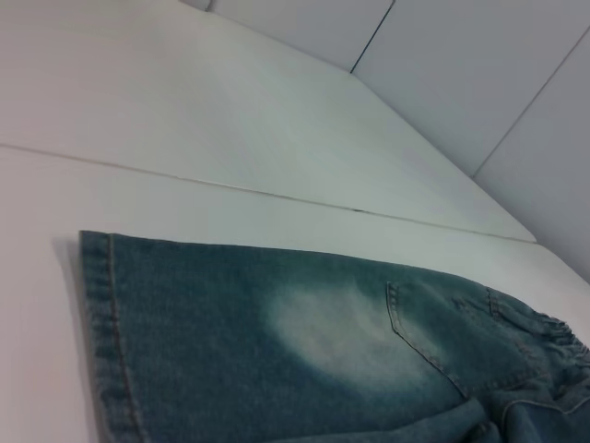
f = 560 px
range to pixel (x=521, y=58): 103.9 centimetres
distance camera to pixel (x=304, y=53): 119.7 centimetres
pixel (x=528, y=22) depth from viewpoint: 103.2 centimetres
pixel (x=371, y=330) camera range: 42.5 centimetres
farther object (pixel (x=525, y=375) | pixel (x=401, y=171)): pixel (x=401, y=171)
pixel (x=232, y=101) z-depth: 69.6 centimetres
